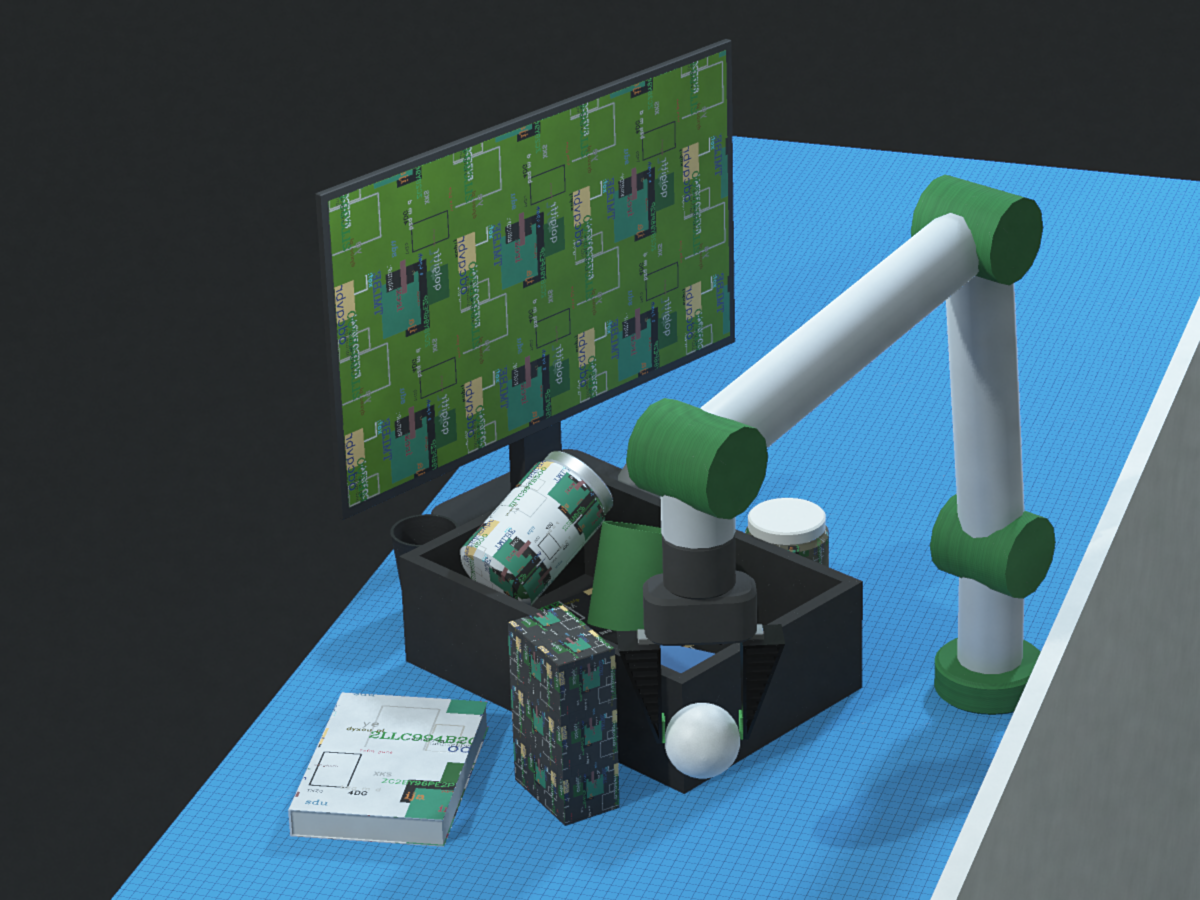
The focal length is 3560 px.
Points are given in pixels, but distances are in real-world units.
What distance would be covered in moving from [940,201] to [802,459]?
76.6 centimetres

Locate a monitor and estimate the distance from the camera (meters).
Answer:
[526, 280], 3.722 meters

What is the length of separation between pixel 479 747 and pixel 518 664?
160 mm

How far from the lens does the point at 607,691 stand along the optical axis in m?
3.260

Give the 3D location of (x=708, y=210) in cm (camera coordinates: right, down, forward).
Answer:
(11.9, -26.2, 389.3)

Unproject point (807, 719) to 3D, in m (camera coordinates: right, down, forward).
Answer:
(0.201, 0.262, 3.453)

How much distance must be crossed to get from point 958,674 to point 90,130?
13.452 ft

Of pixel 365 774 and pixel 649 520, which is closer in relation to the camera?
pixel 365 774

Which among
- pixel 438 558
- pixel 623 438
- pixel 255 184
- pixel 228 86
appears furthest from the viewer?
pixel 228 86

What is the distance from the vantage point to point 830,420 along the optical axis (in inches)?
159.04

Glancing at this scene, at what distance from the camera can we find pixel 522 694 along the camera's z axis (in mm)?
3306

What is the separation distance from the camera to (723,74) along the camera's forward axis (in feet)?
12.605

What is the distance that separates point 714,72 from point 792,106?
3416 mm

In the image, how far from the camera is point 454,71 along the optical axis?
746.0cm

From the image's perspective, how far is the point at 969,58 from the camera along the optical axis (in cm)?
744.1

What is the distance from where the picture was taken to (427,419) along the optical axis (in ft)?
12.075

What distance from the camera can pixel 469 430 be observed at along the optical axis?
146.87 inches

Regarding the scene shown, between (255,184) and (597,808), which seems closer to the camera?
(597,808)

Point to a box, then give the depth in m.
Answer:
(564,714), 3.244 m
